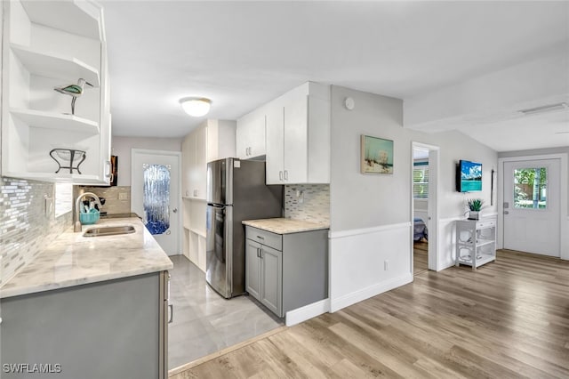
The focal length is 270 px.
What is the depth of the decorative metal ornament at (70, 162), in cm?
135.8
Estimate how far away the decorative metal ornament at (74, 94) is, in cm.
123.7
